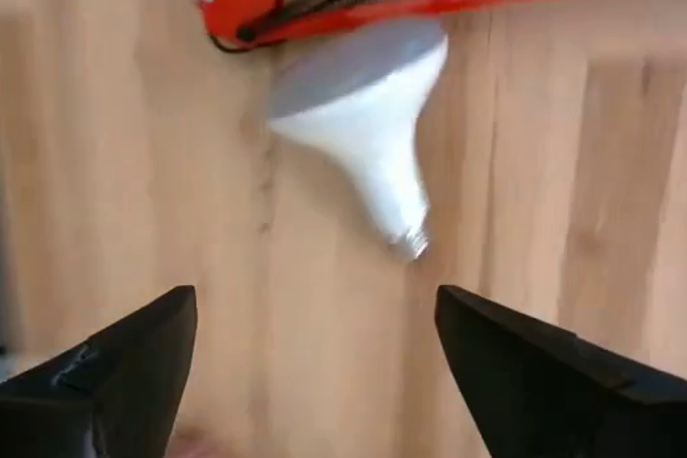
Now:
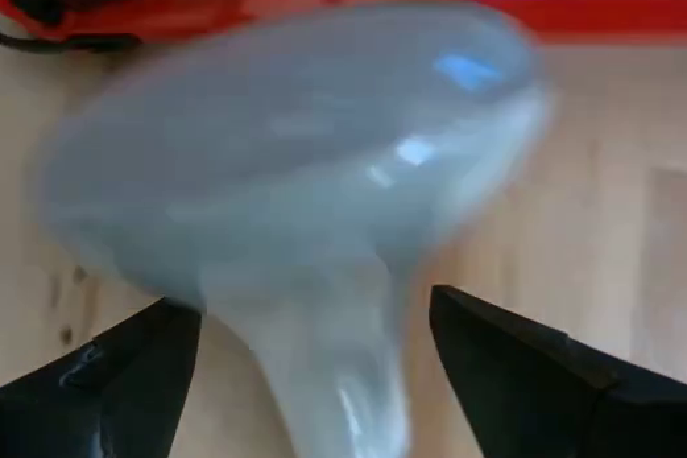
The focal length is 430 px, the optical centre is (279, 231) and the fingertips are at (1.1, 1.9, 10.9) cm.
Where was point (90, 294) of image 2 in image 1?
[272, 166]
